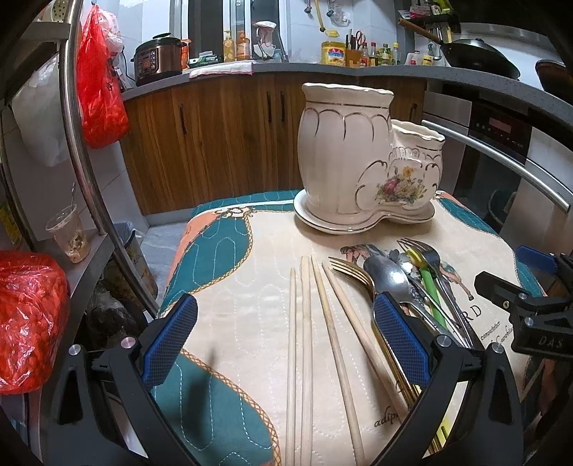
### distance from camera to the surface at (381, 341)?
Depth: 13.5 cm.

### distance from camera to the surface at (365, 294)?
Depth: 17.1 cm.

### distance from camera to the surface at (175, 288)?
Depth: 17.6 cm.

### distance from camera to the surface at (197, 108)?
Depth: 81.7 cm.

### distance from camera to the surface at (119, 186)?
Depth: 83.9 cm.

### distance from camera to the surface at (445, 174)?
Depth: 50.3 cm.

